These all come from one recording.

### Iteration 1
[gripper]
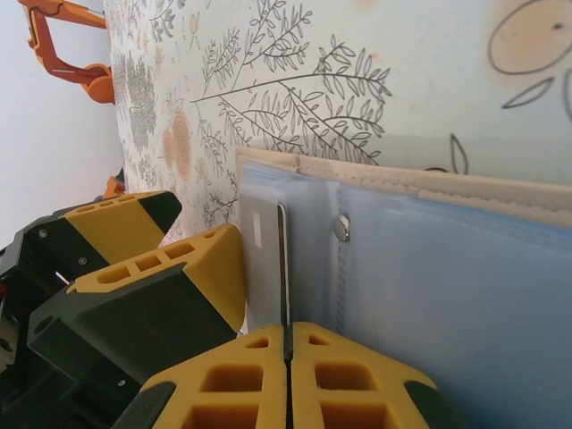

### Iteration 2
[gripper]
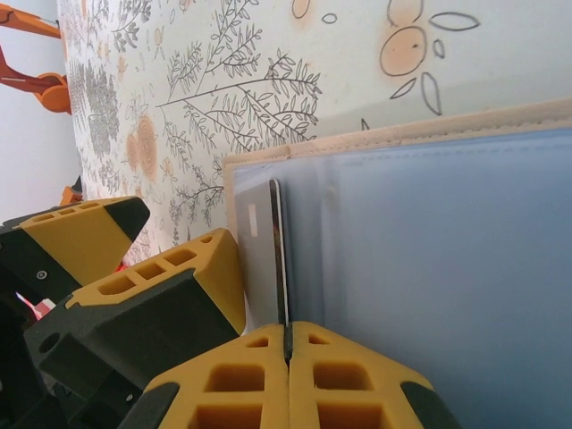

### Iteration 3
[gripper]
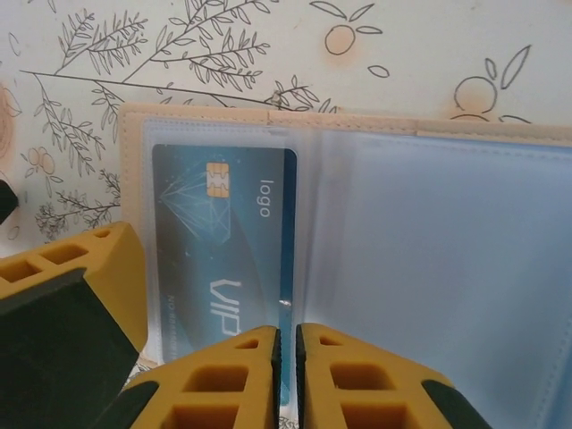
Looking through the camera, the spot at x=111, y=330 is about 97 mm away.
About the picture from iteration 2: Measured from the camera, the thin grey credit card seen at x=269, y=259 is 129 mm away.
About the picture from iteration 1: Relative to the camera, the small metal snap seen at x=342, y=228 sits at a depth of 95 mm.
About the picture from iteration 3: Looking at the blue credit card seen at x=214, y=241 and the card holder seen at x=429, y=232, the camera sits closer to the card holder.
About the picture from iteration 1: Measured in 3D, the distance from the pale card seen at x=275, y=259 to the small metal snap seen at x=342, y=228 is 28 mm.
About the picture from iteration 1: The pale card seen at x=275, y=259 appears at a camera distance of 114 mm.
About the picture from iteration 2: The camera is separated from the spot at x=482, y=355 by 77 mm.
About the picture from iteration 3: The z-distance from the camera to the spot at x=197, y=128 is 119 mm.
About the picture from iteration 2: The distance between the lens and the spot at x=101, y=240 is 206 mm.
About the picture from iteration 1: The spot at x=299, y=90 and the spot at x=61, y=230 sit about 165 mm from each other.
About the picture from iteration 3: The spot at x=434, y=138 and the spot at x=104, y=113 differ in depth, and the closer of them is the spot at x=434, y=138.
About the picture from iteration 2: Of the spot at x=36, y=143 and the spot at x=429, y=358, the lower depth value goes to the spot at x=429, y=358.
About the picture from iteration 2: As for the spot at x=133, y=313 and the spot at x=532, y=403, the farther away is the spot at x=133, y=313.
